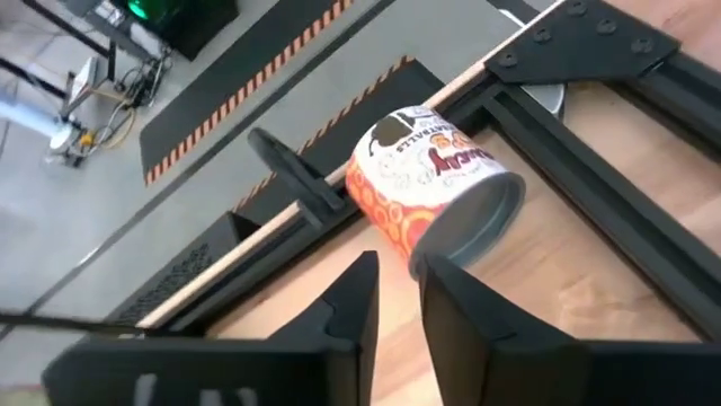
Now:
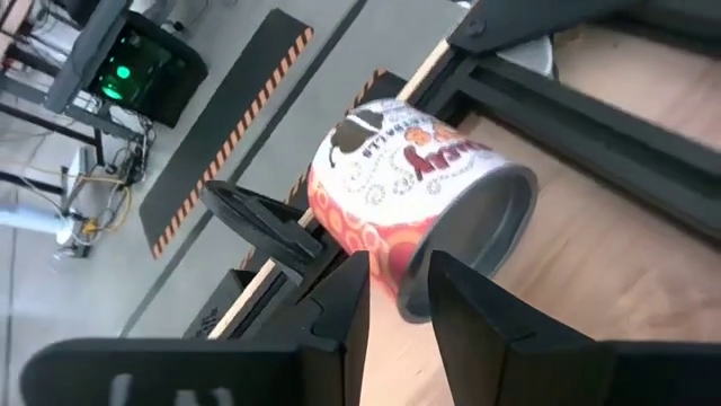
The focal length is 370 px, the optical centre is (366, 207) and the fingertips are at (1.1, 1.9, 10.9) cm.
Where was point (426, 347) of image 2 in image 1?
[413, 294]
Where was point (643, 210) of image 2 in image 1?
[596, 232]
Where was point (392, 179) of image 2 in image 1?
[417, 172]
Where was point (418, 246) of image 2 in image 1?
[431, 223]
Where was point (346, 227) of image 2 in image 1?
[376, 202]
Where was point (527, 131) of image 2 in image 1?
[527, 153]
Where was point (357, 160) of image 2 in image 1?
[391, 153]
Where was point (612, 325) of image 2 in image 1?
[548, 310]
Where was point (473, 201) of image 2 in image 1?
[477, 194]
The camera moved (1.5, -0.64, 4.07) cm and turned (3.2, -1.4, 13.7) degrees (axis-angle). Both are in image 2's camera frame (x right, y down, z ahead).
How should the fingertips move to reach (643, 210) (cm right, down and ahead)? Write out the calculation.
Same point in image 1: (596, 232)
Lens distortion: small
With the camera's turn undone = (596, 232) rotated by (-3.2, 1.4, -13.7) degrees = (611, 196)
Shift in x = 611 − 643 = -32 px
Pixels from centre = 611 − 366 = 245 px
Depth = (focal length × move right − pixels from centre × move ahead) / shift = (370 × 1.5 − 245 × 4.07) / (-32) = (555 − 997.15) / (-32) = -442.15 / (-32) = 13.8 cm
Right of the camera ≈ 10.5 cm
Down from the camera ≈ 0.1 cm
From the fingertips = (right, down, depth) − fingertips = (10.5, 0.1, 13.8) − (1.1, 1.9, 10.9) = (9.4, -1.8, 2.9) cm
If I closed now, would that point be between the fingertips? no
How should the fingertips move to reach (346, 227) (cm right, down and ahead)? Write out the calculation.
Same point in image 1: (376, 202)
Lens distortion: small
With the camera's turn undone = (376, 202) rotated by (-3.2, 1.4, -13.7) degrees = (386, 219)
Shift in x = 386 − 346 = 40 px
Pixels from centre = 386 − 366 = 20 px
Depth = (focal length × move right − pixels from centre × move ahead) / shift = (370 × 1.5 − 20 × 4.07) / 40 = (555 − 81.4) / 40 = 473.6 / 40 = 11.8 cm
Right of the camera = (x − centre x) × depth / focal length = (346 − 366) × 11.8 / 370 = -0.6 cm
Down from the camera = (y − centre y) × depth / focal length = (227 − 207) × 11.8 / 370 = 0.6 cm
From the fingertips = (right, down, depth) − fingertips = (-0.6, 0.6, 11.8) − (1.1, 1.9, 10.9) = (-1.7, -1.3, 0.9) cm
If I closed now, would that point be between the fingertips? maybe
